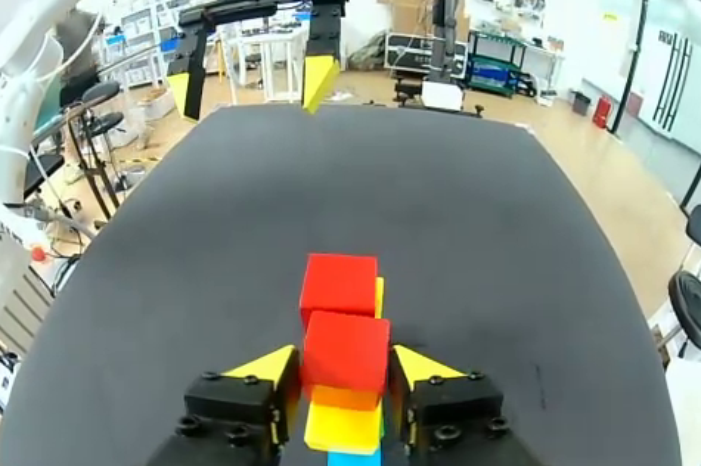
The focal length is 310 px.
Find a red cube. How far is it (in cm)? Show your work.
Location: (340, 280)
Edges: (303, 291), (375, 291)
Size in pixels = 375 − 303 = 72 px
Actual size ≈ 2.9 cm
Distance from the camera = focal length × actual size ÷ size in pixels = 310 × 2.9 ÷ 72 = 12.5 cm
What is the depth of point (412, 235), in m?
0.32
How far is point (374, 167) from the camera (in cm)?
41.7
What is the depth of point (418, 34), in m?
2.97
